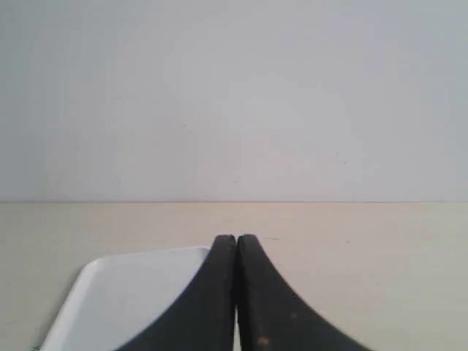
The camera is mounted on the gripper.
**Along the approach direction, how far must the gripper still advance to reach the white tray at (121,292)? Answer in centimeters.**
29.4

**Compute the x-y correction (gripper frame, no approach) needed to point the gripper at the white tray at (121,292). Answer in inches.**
left: 5.8; down: 10.3

